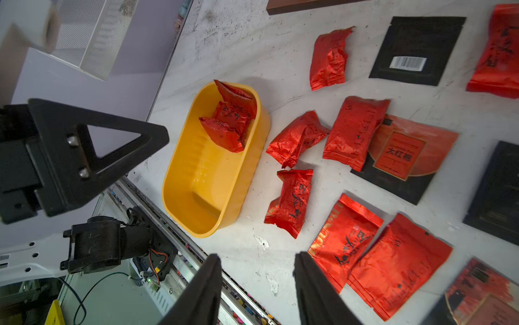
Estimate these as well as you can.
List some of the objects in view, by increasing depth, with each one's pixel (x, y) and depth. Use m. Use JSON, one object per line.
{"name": "red foil packet", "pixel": [406, 256], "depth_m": 0.200}
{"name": "black and orange packet", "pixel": [404, 156], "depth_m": 0.227}
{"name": "red foil packet", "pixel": [350, 227], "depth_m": 0.232}
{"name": "black packet", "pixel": [418, 50], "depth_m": 0.242}
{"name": "red foil packet", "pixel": [358, 119], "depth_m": 0.245}
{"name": "red foil packet", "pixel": [287, 211], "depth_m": 0.254}
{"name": "red foil packet", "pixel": [306, 130], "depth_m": 0.265}
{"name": "red foil packet", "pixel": [330, 57], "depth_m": 0.272}
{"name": "red foil packet", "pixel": [235, 96], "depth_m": 0.303}
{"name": "red foil packet", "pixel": [220, 132], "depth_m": 0.319}
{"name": "red foil packet", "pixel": [238, 120], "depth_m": 0.347}
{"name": "yellow plastic bin", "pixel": [206, 185], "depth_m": 0.386}
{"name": "white perforated box", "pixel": [92, 33], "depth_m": 0.451}

